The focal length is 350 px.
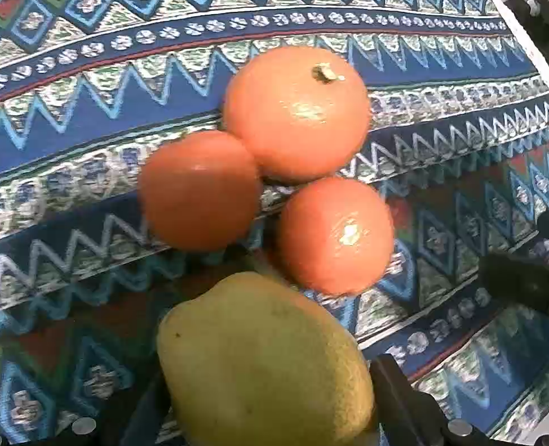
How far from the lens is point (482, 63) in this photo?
9.73 inches

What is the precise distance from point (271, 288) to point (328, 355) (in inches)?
0.96

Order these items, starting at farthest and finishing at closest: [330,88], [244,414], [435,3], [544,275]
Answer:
1. [435,3]
2. [330,88]
3. [544,275]
4. [244,414]

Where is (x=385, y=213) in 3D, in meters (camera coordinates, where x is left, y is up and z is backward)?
(-0.044, 0.004, -0.133)

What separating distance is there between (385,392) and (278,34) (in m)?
0.20

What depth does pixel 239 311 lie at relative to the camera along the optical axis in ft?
0.28

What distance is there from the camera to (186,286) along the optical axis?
138 millimetres

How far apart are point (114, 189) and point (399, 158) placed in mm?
152

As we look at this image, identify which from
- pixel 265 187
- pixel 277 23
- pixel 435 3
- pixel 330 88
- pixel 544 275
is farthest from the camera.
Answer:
pixel 435 3

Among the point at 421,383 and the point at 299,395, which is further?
the point at 421,383

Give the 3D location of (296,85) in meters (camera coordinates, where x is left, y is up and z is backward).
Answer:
(-0.008, 0.052, -0.123)

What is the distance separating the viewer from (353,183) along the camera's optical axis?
0.435 ft

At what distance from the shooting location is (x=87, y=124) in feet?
0.48

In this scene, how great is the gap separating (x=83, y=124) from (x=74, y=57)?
0.05m

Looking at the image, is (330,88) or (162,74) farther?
(162,74)

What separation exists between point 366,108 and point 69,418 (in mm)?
176

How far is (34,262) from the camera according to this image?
0.390 ft

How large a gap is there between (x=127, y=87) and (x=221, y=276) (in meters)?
0.11

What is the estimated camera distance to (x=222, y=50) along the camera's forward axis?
7.06 inches

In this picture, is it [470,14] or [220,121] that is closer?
[220,121]

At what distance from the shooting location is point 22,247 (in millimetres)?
118

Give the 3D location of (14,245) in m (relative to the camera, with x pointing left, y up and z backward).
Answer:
(0.110, -0.006, -0.117)

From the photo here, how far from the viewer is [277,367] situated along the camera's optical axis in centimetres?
7.8
